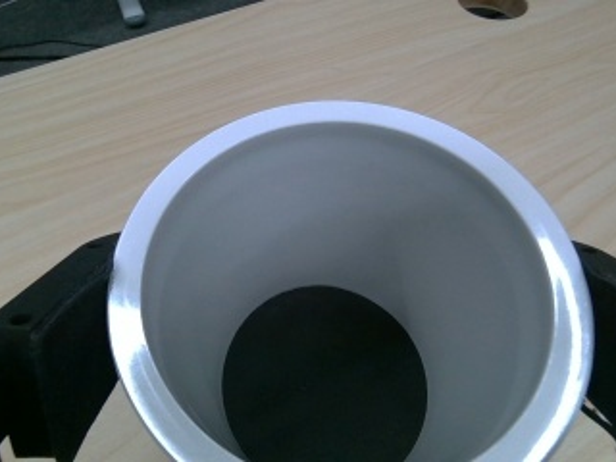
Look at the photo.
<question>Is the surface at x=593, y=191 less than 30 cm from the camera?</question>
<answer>yes</answer>
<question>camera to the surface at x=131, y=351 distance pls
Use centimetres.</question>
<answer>6.7 cm</answer>
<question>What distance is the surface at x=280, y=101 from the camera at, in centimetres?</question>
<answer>24.3 cm</answer>
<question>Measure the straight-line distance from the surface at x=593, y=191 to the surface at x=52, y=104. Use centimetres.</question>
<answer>29.9 cm</answer>
